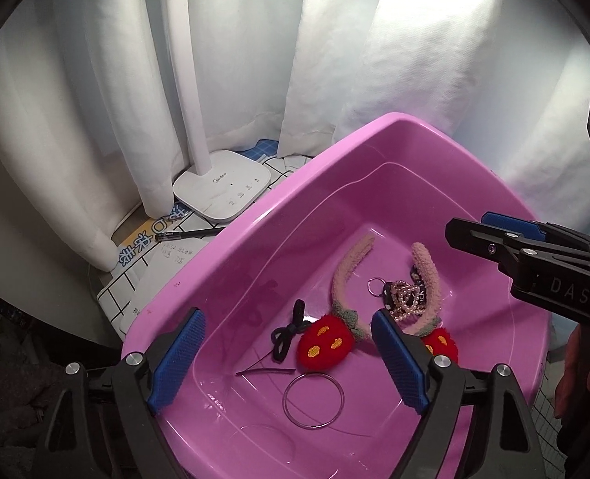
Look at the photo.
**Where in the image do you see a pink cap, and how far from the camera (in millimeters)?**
I can't answer that: there isn't a pink cap in the photo.

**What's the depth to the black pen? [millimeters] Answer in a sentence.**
The black pen appears at a camera distance of 336 millimetres.

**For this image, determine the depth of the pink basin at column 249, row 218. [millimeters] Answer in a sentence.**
The camera is separated from the pink basin at column 249, row 218 by 135 millimetres.

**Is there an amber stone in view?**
no

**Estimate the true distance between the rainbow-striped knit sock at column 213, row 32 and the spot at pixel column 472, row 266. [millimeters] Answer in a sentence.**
I don't see a rainbow-striped knit sock.

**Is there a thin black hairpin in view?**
yes

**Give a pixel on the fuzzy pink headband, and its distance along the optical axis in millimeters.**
column 342, row 274, 297 millimetres

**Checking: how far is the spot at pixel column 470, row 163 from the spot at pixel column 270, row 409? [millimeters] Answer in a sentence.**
The direct distance between the spot at pixel column 470, row 163 and the spot at pixel column 270, row 409 works out to 361 millimetres.

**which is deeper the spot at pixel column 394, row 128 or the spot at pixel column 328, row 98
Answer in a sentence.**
Out of the spot at pixel column 394, row 128 and the spot at pixel column 328, row 98, the one further from the camera is the spot at pixel column 328, row 98.

